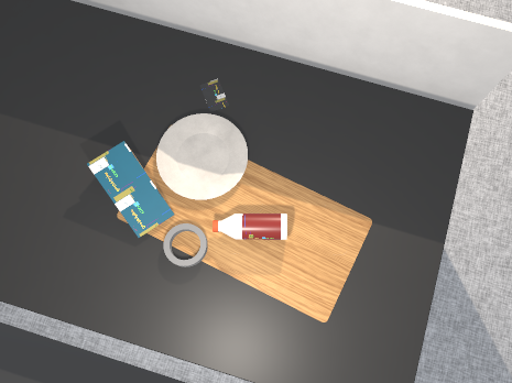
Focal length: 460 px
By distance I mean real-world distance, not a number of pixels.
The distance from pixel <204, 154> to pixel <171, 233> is 22.6cm.
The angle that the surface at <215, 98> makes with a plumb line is 90 degrees.
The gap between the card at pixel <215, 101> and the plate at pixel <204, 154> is 2.1cm.
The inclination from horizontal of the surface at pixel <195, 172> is 0 degrees.
